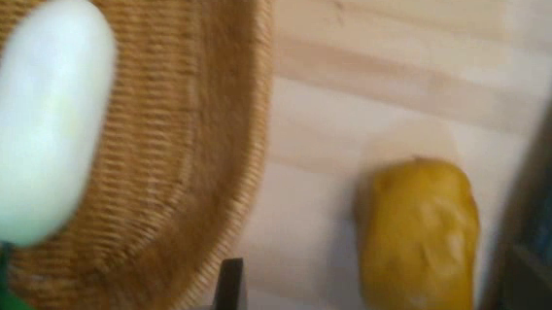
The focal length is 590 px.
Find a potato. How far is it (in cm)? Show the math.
Location: (418, 245)
Edge pixels: (358, 254), (477, 246)
Size in pixels = √((477 − 358)² + (254 − 246)²) = 119 px
Actual size ≈ 5.5 cm
Depth = focal length × actual size / size in pixels = 590 × 5.5 / 119 = 27.3 cm
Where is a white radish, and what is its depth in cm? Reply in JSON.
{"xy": [40, 120], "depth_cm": 27.4}
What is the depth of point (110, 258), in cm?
32.6
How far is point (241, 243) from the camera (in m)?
0.327
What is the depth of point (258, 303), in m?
0.324
